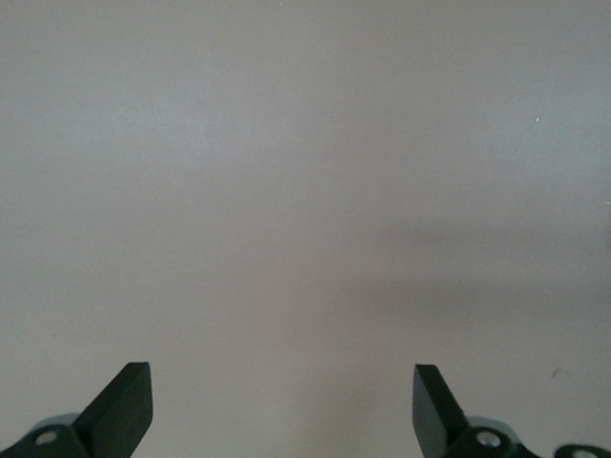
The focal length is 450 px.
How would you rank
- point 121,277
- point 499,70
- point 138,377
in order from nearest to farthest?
point 138,377, point 499,70, point 121,277

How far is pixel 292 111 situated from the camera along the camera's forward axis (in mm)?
629

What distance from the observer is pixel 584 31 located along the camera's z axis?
605 mm

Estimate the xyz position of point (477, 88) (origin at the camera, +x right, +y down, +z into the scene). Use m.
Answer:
(0.242, -0.197, 0.619)

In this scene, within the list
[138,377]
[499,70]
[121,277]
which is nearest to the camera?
[138,377]

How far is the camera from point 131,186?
0.649 m

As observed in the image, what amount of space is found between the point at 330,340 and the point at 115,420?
566mm

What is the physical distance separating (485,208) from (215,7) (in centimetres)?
47.7

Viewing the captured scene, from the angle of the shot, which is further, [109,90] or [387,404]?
[387,404]

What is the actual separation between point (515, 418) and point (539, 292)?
20.2cm

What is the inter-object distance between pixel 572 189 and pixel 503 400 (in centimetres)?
33.2

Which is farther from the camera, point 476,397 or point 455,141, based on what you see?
point 476,397

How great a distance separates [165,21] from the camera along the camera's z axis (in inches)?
24.32

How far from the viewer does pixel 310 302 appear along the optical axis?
26.19 inches

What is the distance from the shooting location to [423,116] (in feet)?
2.051

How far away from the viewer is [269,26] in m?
0.615

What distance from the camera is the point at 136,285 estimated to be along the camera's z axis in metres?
0.669

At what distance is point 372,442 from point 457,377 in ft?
0.548

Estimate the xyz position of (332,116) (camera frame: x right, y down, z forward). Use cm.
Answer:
(3.8, -15.9, 62.8)

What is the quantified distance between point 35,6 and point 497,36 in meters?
0.649

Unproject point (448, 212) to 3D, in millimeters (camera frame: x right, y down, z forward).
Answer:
(207, -23, 642)

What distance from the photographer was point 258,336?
26.55 inches
